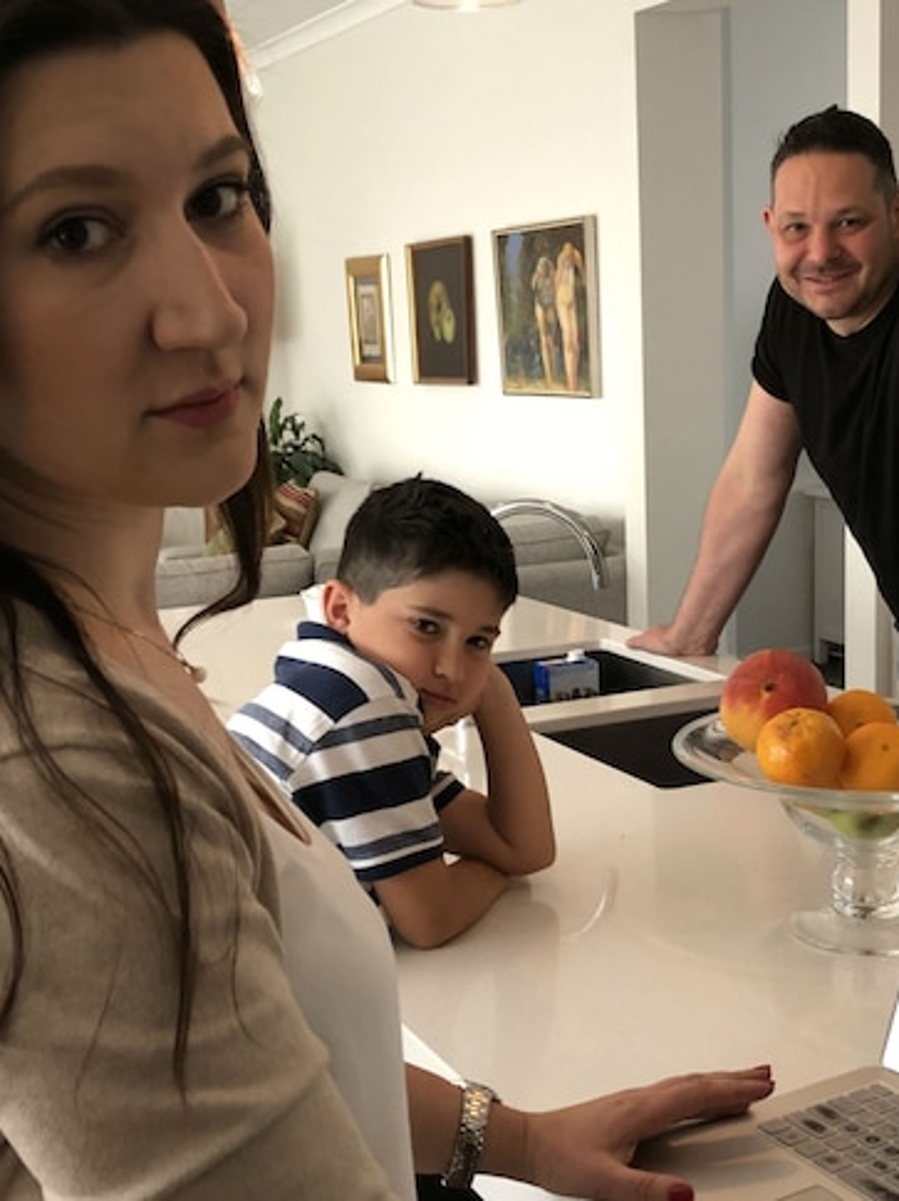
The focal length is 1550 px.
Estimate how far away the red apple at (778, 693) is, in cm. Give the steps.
Opposite edges: (722, 725), (819, 671)
Real size ≈ 9.9 cm
Size in the image = sqrt((819 - 722)^2 + (725 - 671)^2) = 111 px
Distance from the camera = focal length * real size / size in the image = 1550 * 9.9 / 111 = 138.2 cm
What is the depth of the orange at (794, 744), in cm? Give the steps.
Opposite edges: (753, 749), (846, 749)
Real size ≈ 7.6 cm
Size in the image = 846 - 753 = 93 px
Distance from the camera = focal length * real size / size in the image = 1550 * 7.6 / 93 = 126.7 cm
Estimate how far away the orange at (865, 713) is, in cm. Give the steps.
Opposite edges: (831, 717), (888, 701)
Real size ≈ 5.2 cm
Size in the image = sqrt((888 - 831)^2 + (717 - 701)^2) = 59 px
Distance from the camera = focal length * real size / size in the image = 1550 * 5.2 / 59 = 136.6 cm
